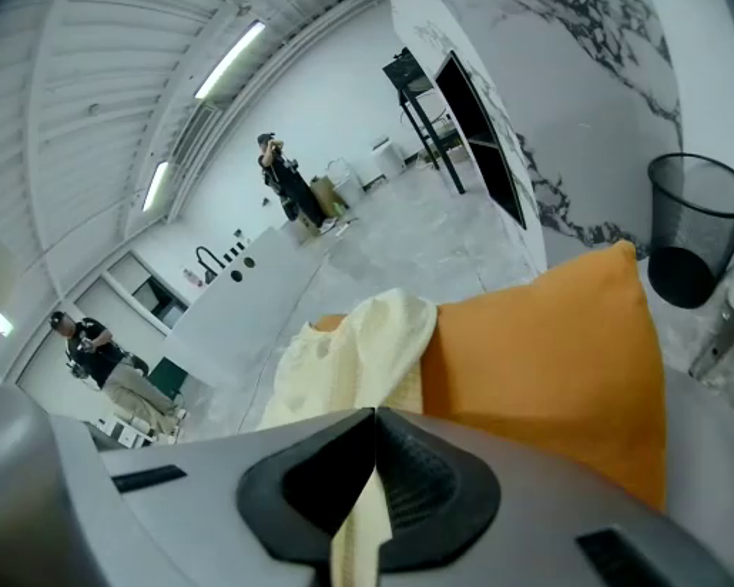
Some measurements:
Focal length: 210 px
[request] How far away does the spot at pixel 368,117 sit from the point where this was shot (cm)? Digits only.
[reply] 288.2
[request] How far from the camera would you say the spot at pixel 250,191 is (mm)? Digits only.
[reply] 3843
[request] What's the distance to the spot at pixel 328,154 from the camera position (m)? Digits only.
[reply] 3.317
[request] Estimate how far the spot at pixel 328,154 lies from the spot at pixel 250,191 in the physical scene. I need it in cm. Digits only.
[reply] 180.5
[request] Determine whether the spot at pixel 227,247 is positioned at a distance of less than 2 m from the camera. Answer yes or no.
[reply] no
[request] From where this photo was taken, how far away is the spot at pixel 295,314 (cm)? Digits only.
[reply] 148.3
